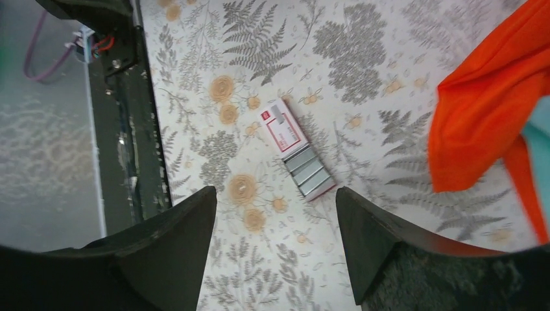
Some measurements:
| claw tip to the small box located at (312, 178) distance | 18.0 cm |
